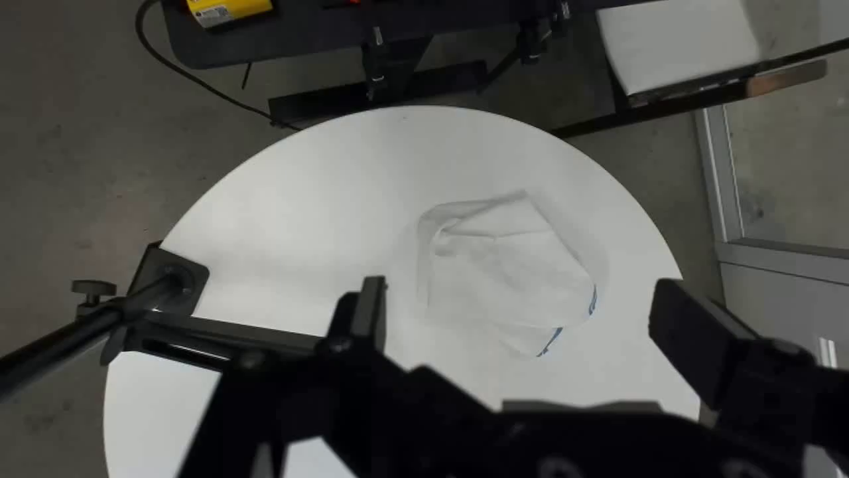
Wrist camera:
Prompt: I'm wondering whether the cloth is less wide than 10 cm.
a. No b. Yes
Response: a

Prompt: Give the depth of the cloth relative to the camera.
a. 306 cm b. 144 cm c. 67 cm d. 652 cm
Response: c

